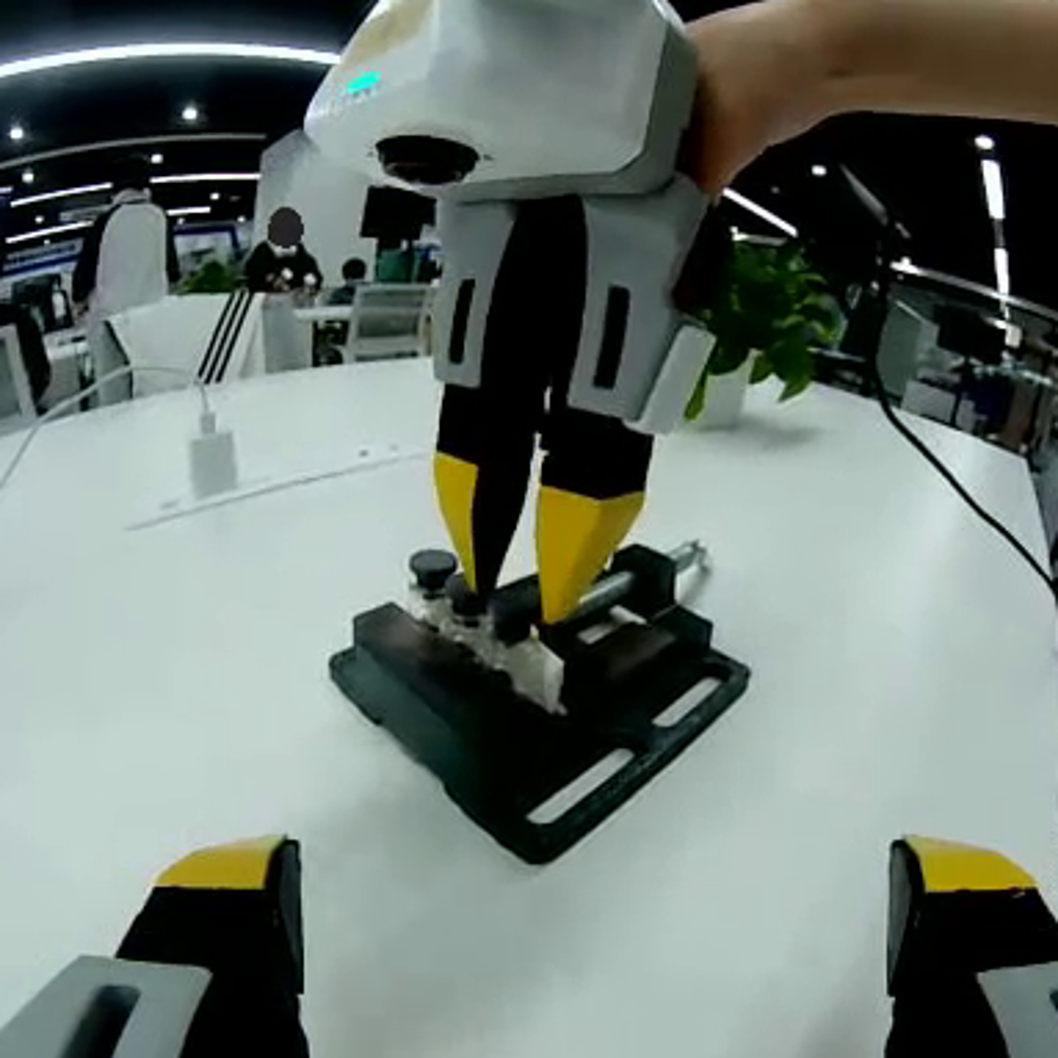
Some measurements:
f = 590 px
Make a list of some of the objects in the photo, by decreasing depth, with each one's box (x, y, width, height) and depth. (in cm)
computer monitor: [936, 309, 70, 56], 388.7 cm
computer monitor: [359, 185, 77, 61], 325.6 cm
white office chair: [343, 285, 85, 77], 281.6 cm
green potted plant: [685, 240, 155, 185], 66.7 cm
white power adapter: [188, 409, 50, 94], 38.3 cm
black tool holder: [331, 547, 418, 318], 24.8 cm
small vial: [406, 550, 53, 80], 21.0 cm
small vial: [445, 572, 49, 91], 20.4 cm
small vial: [492, 605, 72, 108], 19.8 cm

